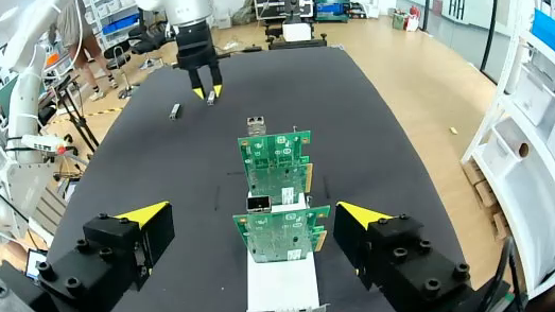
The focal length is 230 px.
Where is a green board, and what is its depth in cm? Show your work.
Position in the image: (274, 161)
Opposite edges: (247, 172), (306, 166)
Size in the image = √((306 - 247)² + (172 - 166)²) = 59 px
Physical size ≈ 6.0 cm
Depth = focal length × physical size / size in the image = 230 × 6.0 / 59 = 23.4 cm
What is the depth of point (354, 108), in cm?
44.1
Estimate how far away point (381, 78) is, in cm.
187.7
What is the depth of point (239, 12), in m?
3.219
